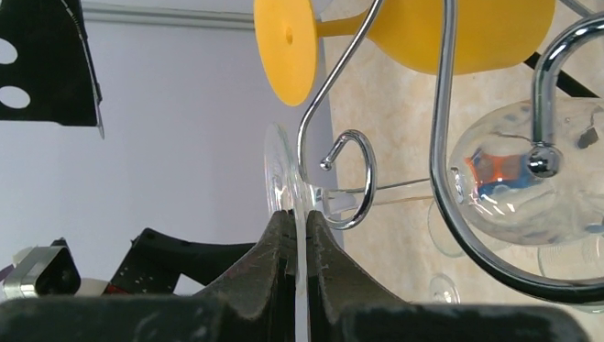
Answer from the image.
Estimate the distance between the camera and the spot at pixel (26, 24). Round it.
~29 cm
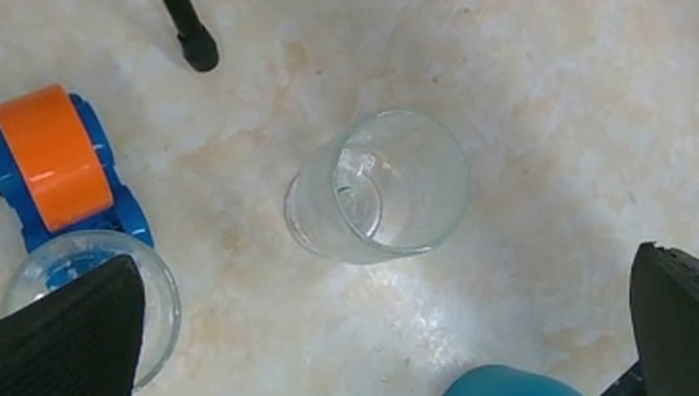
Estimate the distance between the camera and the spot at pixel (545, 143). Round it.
~53 cm
